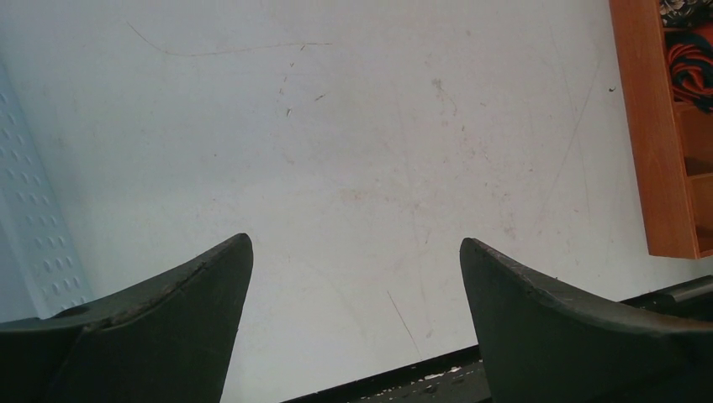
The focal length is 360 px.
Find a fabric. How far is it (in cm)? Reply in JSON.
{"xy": [689, 44], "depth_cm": 39.9}
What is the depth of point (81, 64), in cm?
27.6
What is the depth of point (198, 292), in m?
0.100
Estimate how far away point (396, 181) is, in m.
0.347
